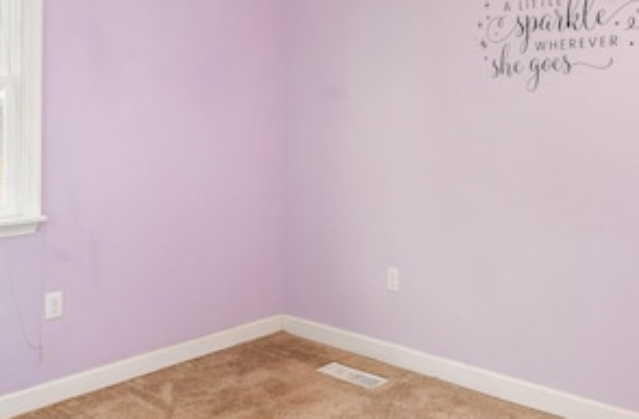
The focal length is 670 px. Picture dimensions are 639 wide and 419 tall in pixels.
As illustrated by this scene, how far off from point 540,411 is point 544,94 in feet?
4.50

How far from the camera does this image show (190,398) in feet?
10.8

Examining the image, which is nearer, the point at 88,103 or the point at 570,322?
the point at 570,322

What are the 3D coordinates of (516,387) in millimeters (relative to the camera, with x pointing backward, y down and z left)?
(-3013, 791, -886)

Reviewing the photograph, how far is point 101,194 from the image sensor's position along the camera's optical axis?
134 inches

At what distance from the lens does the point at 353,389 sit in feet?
10.8

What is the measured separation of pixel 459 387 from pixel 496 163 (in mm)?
1071

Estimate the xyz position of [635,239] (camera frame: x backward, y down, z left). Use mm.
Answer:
(-2519, 128, -1246)

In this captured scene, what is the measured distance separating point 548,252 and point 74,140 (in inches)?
86.1

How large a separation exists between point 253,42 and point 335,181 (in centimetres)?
92

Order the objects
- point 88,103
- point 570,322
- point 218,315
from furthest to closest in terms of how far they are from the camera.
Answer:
point 218,315 > point 88,103 > point 570,322

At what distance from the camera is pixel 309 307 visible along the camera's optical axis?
403 centimetres

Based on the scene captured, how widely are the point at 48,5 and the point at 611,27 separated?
7.94 feet

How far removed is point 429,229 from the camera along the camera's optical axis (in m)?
3.32

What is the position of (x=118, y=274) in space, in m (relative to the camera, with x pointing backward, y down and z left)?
(-3.52, 0.29, 0.92)

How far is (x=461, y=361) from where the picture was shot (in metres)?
3.25

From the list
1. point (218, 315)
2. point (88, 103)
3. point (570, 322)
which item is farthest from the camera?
point (218, 315)

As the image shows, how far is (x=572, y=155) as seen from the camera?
8.81ft

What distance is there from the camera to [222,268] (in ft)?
12.8

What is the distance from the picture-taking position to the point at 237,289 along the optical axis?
398 centimetres

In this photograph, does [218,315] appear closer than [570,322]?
No

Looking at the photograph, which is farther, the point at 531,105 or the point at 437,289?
the point at 437,289

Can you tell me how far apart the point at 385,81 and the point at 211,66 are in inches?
37.6
